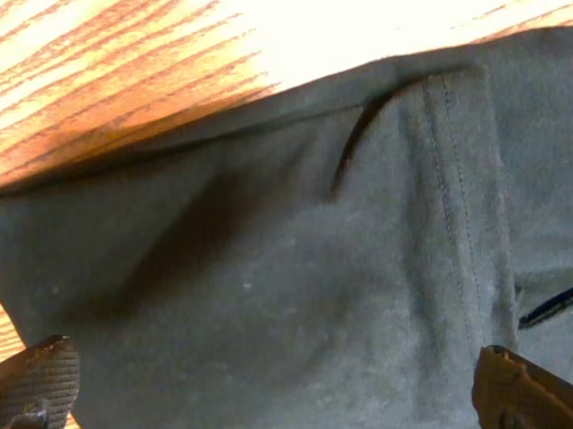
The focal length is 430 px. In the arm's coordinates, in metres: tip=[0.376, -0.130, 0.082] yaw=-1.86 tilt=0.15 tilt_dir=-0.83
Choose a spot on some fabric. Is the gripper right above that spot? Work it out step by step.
Fabric: pixel (279, 264)
Spot straight below the gripper: (262, 238)
Offset right in the picture ≈ 0.007 m
Offset up in the picture ≈ -0.012 m
Picture right, in the arm's axes = (cos(yaw), sin(yaw)) = (cos(-1.86), sin(-1.86)) = (-0.285, -0.958)
Picture up, in the arm's axes = (-sin(yaw), cos(yaw)) = (0.958, -0.285)
Move = offset right * picture right + offset up * picture up = 0.007 * (-0.285, -0.958) + (-0.012) * (0.958, -0.285) = (-0.013, -0.003) m
New position = tip + move = (0.376, -0.130) + (-0.013, -0.003) = (0.363, -0.133) m
Distance to move = sqrt((-0.013)^2 + (-0.003)^2) = 0.013 m
Lined up (within 0.02 m)? 0.013 < 0.02, so yes
